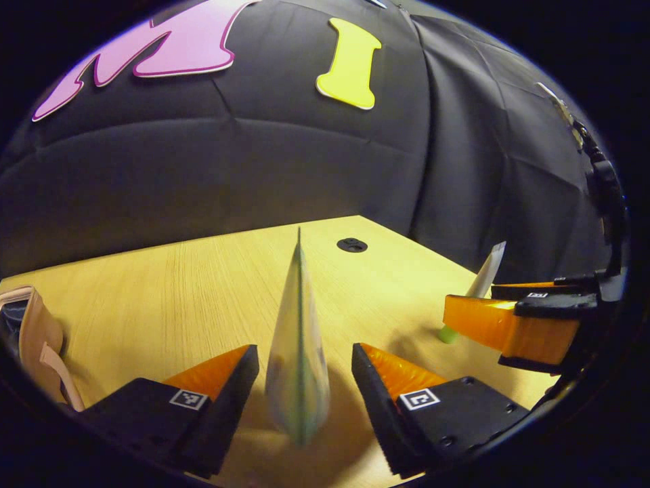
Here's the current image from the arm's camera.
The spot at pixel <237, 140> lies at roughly 271 millimetres from the camera.
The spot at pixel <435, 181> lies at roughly 551 millimetres from the camera.
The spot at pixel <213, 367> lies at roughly 92 millimetres from the camera.
